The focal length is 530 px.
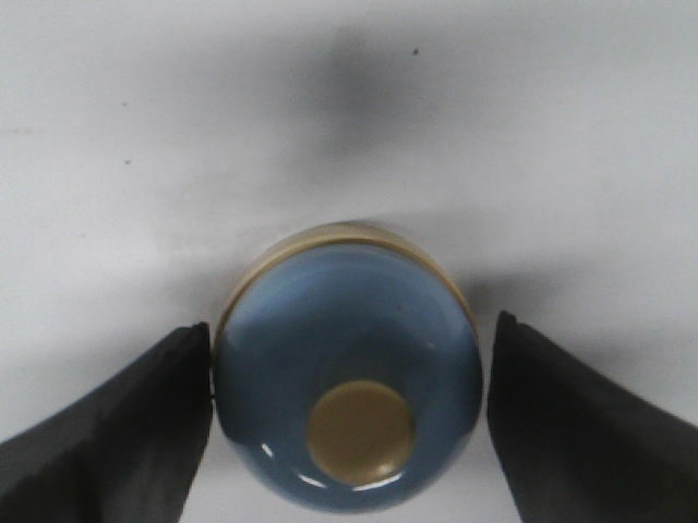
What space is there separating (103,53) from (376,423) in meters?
0.103

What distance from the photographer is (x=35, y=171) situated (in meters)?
0.129

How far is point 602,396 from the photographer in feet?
0.268

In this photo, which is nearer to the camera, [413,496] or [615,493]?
[615,493]

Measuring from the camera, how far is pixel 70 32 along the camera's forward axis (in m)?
0.125

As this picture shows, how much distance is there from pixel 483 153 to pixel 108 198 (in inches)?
3.67

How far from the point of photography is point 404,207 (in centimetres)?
13.6

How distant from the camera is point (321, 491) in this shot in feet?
0.347

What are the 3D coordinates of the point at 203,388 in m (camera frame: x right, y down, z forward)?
(-0.030, 0.031, 0.109)

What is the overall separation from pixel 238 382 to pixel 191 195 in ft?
0.164

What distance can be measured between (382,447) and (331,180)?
2.54 inches

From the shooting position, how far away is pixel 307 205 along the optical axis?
13.4cm

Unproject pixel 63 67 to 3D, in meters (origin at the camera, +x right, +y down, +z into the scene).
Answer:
(-0.067, -0.040, 0.126)

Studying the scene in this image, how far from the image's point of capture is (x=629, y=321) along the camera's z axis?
14.4 cm

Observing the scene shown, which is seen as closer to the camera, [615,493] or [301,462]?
[615,493]

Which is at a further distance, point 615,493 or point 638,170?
point 638,170

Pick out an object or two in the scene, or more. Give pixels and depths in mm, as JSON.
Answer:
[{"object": "bell", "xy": [349, 371], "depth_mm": 100}]

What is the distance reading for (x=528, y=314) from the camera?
0.466 feet
